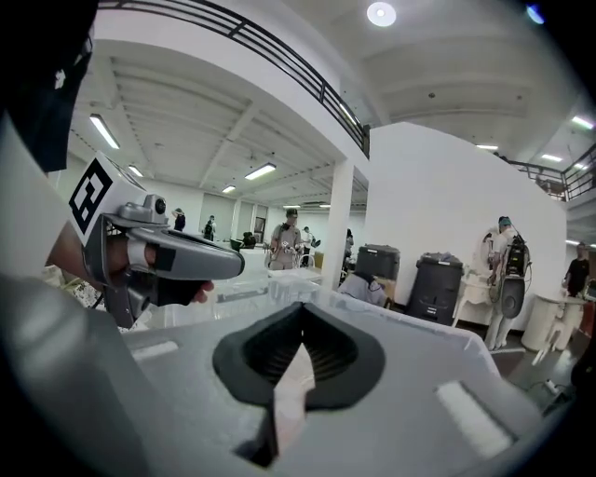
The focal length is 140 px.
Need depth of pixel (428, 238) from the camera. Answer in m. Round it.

approx. 1.77 meters

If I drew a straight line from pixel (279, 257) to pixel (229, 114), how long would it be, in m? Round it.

approx. 2.21 meters

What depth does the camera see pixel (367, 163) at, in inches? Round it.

approx. 96 inches

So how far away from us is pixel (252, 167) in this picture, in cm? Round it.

approx. 309 centimeters

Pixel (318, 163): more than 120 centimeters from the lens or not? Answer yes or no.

yes

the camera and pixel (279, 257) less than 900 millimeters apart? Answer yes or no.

no

